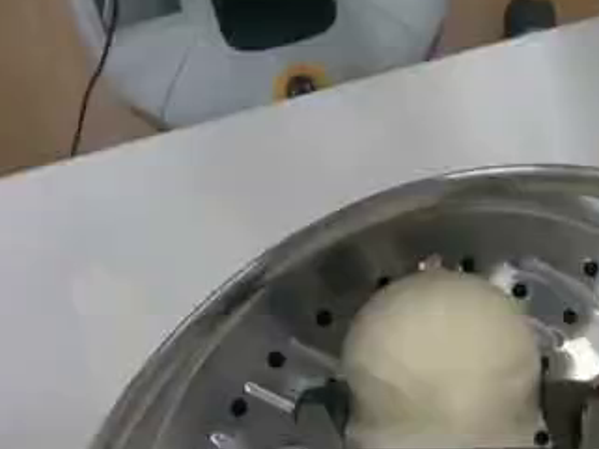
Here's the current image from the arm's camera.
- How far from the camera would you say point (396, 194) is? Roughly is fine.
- approx. 18 centimetres
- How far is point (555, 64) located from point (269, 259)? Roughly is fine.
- approx. 31 centimetres
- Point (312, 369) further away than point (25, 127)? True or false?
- false
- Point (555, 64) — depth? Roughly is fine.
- approx. 40 centimetres
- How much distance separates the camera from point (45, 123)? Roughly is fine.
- approx. 121 centimetres
